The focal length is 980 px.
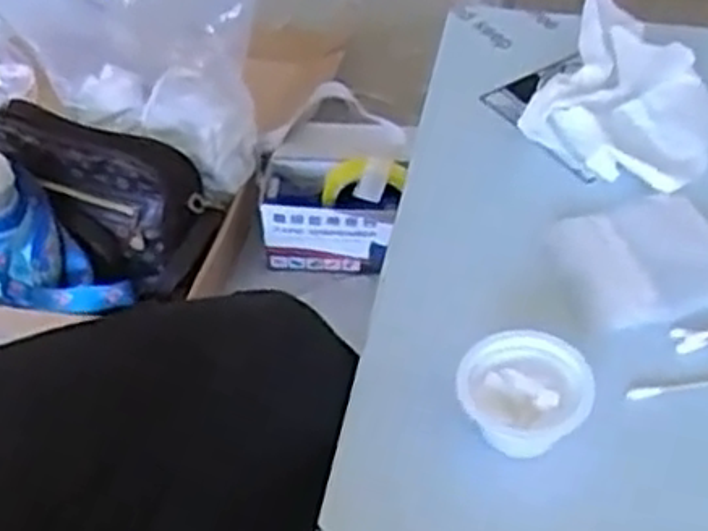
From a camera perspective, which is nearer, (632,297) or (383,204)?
(632,297)

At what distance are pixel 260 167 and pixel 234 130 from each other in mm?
50

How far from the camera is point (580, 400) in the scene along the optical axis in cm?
39.5

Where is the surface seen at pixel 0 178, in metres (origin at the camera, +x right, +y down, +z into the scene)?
(-0.343, -0.084, 0.962)

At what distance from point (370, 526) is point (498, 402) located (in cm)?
7.5

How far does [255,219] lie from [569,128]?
0.58 metres

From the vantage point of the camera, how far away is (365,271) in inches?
43.14

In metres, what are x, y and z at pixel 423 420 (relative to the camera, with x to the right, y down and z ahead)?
(0.032, 0.070, 0.446)

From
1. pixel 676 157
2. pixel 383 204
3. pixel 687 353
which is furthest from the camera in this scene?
pixel 383 204

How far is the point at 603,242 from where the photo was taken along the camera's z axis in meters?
0.48

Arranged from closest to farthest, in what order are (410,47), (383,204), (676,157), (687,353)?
(687,353), (676,157), (383,204), (410,47)

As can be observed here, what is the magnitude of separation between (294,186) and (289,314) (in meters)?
0.63

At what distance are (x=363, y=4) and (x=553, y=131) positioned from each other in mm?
1024

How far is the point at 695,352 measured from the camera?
1.449ft

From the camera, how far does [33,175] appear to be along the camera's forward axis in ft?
3.35

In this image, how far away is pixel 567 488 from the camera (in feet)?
1.35

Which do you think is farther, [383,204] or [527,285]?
[383,204]

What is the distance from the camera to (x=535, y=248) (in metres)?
0.49

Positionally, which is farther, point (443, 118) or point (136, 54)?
point (136, 54)

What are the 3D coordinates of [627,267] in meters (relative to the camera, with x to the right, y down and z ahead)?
(0.132, 0.001, 0.471)

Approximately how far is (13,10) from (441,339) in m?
0.71

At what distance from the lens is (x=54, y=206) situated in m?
1.02

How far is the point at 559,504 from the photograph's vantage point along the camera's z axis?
16.12 inches
